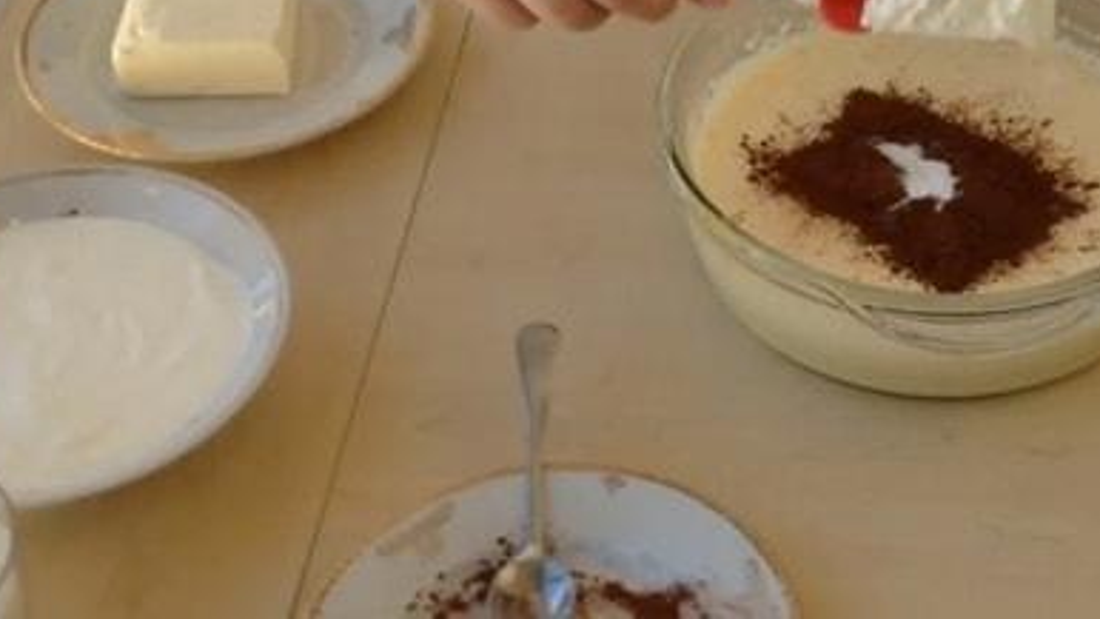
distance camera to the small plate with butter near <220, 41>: 1.5m
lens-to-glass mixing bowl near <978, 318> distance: 1.4m
